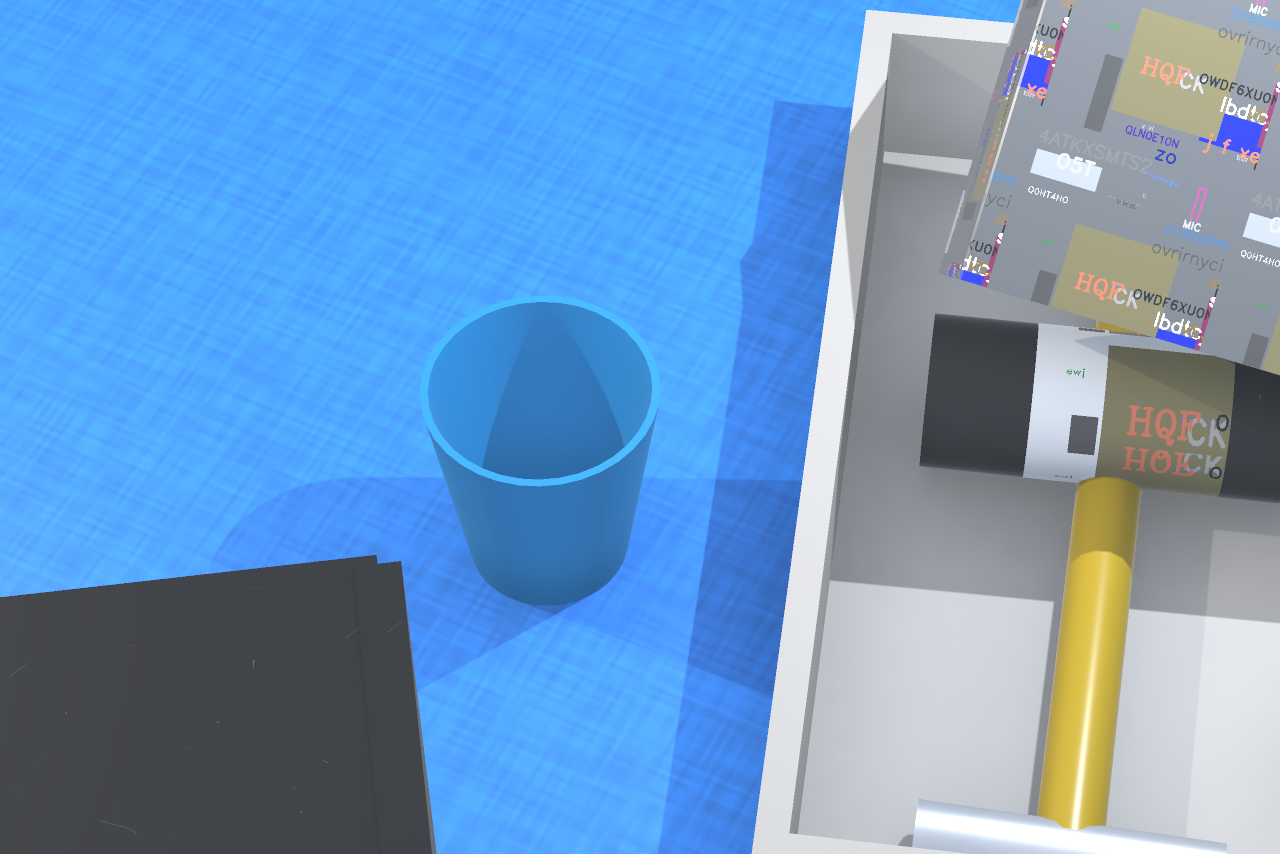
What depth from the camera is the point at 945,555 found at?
4.264 ft

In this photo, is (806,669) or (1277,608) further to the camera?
(1277,608)

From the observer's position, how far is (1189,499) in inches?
51.75

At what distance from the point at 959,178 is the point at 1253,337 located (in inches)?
9.21

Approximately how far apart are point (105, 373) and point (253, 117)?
148 mm

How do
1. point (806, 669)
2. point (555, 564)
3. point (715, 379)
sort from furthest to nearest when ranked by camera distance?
point (715, 379) → point (555, 564) → point (806, 669)

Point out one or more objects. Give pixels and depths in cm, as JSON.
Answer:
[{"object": "cup", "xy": [543, 423], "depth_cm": 130.3}]

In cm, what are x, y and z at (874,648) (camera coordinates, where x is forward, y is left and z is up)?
(127.4, -8.9, -8.4)

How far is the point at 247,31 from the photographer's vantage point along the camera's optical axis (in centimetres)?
147.7

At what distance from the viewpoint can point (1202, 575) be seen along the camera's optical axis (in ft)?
4.241

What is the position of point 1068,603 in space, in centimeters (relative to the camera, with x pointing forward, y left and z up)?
(126.2, -16.1, -6.6)

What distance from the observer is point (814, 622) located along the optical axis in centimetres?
119.6

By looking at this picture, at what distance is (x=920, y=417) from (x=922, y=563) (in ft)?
0.232

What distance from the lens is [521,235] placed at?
140.4 centimetres

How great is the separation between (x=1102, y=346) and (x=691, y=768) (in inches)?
8.88

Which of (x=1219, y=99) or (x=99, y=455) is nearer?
(x=1219, y=99)

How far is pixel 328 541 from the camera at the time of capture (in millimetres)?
1311

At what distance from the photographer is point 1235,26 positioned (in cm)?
120.2
